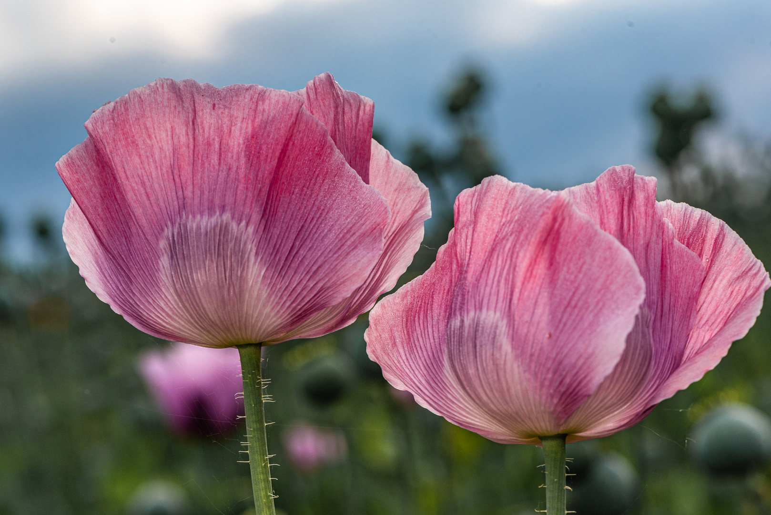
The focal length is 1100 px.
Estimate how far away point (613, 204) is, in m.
0.231
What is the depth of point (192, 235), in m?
0.235
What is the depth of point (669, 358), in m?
0.225
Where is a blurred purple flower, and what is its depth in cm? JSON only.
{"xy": [196, 387], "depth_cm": 78.0}
